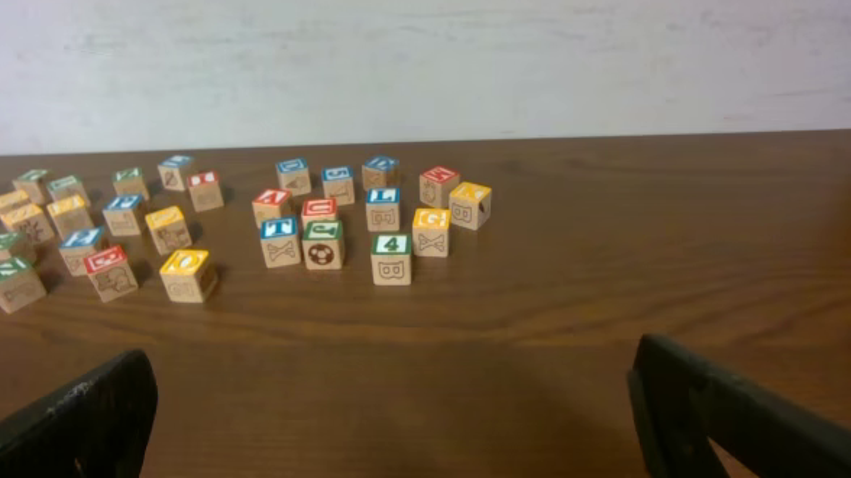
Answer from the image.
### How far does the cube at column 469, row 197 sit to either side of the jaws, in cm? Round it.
Should be 8cm right.

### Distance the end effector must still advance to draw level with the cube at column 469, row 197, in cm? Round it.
About 32cm, forward only.

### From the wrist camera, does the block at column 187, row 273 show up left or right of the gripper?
Left, that's it.

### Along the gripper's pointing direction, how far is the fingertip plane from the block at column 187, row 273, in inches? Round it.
I'd say 9in.

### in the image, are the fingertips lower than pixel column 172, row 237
Yes.

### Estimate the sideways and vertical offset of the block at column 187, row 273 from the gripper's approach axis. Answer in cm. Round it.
It's 15cm left and 12cm down in the gripper's frame.

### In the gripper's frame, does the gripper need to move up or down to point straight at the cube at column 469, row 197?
In gripper coordinates, pointing straight at the cube at column 469, row 197 requires the gripper to move down.

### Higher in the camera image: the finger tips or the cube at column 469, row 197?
The cube at column 469, row 197 is higher in the camera image.

